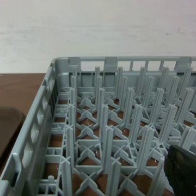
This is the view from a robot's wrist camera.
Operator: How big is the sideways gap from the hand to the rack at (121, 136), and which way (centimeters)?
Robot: Close to 8.4cm to the right.
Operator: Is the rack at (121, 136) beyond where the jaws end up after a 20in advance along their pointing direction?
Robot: Nope.
